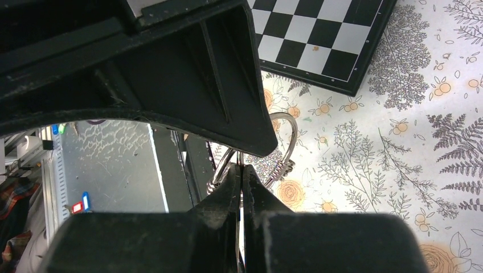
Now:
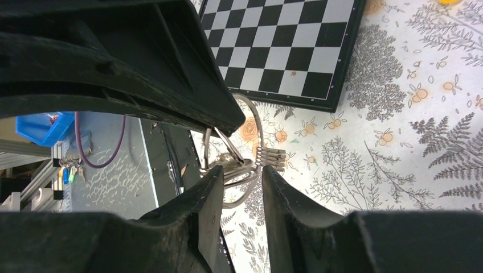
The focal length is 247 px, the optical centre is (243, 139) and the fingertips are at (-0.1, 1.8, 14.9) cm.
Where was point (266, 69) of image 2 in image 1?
[286, 39]
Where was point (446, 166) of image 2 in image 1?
[454, 161]
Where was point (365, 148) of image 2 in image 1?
[378, 135]
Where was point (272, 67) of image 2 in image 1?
[293, 38]
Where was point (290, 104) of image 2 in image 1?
[308, 81]
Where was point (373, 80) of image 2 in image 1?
[397, 67]
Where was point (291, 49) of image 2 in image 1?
[317, 21]
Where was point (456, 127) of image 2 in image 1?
[472, 126]
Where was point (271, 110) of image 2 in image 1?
[285, 84]
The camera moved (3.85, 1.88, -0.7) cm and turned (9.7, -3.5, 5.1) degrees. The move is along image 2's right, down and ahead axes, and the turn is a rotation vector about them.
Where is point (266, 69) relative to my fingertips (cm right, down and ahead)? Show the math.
Match in image 1: (286, 39)
Lens distortion: small
Corrected for the turn = (286, 39) rotated by (-9.7, 3.5, -5.1) degrees = (292, 80)
Parallax in x = 292 − 266 = 26 px
Pixels from centre = 292 − 243 = 49 px
Depth = (focal length × move right − pixels from centre × move ahead) ÷ parallax = (247 × 3.85 − 49 × (-0.7)) ÷ 26 = (950.95 − (-34.3)) ÷ 26 = 985.25 ÷ 26 = 37.9 cm
Right of the camera = (x − centre x) × depth ÷ focal length = (266 − 243) × 37.9 ÷ 247 = 3.5 cm
Down from the camera = (y − centre y) × depth ÷ focal length = (69 − 139) × 37.9 ÷ 247 = -10.7 cm
Offset = (right, down, depth) − fingertips = (3.5, -10.7, 37.9) − (-0.1, 1.8, 14.9) = (3.6, -12.5, 23.0) cm
Between the fingers? no
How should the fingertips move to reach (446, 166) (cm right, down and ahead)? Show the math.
Match in image 1: (454, 161)
Lens distortion: small
Corrected for the turn = (454, 161) rotated by (-9.7, 3.5, -5.1) degrees = (490, 185)
Parallax in x = 490 − 446 = 44 px
Pixels from centre = 490 − 243 = 247 px
Depth = (focal length × move right − pixels from centre × move ahead) ÷ parallax = (247 × 3.85 − 247 × (-0.7)) ÷ 44 = (950.95 − (-172.9)) ÷ 44 = 1123.85 ÷ 44 = 25.5 cm
Right of the camera ≈ 21.3 cm
Down from the camera ≈ 2.8 cm
Offset = (right, down, depth) − fingertips = (21.3, 2.8, 25.5) − (-0.1, 1.8, 14.9) = (21.4, 1.0, 10.6) cm
Between the fingers? no
